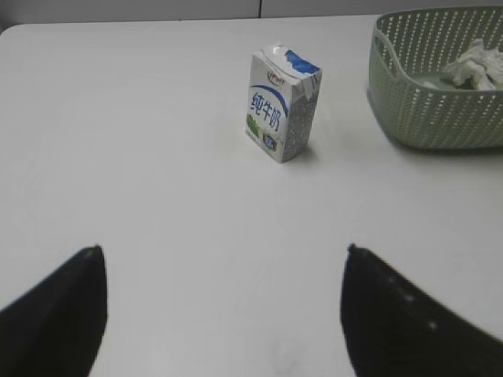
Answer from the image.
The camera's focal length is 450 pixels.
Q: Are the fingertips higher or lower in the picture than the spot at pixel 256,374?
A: Higher
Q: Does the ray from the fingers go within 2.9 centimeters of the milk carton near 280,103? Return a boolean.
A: False
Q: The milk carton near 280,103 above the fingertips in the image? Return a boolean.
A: True
